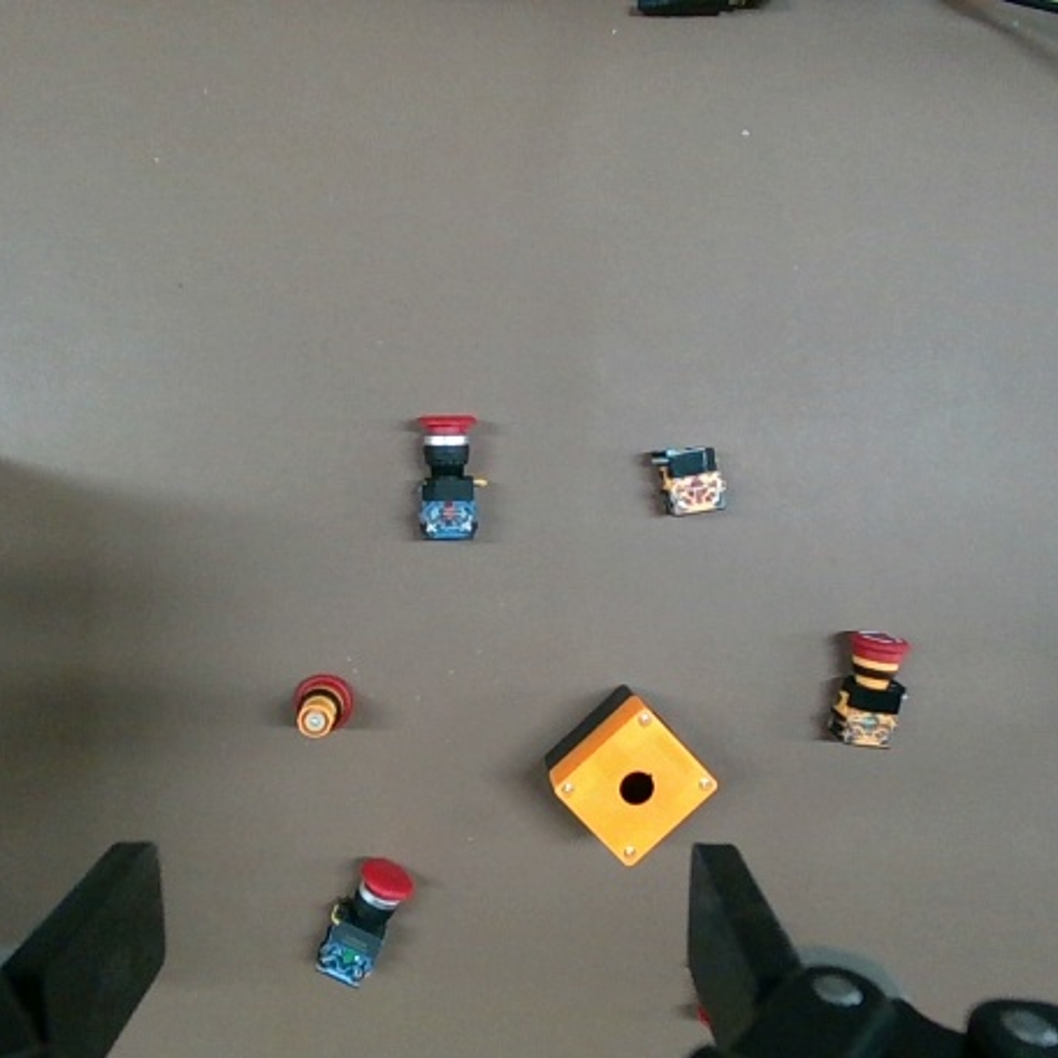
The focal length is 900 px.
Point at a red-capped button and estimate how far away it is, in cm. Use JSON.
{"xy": [388, 882], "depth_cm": 59.1}
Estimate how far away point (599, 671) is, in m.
0.61
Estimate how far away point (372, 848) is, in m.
0.61
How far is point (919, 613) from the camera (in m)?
0.62
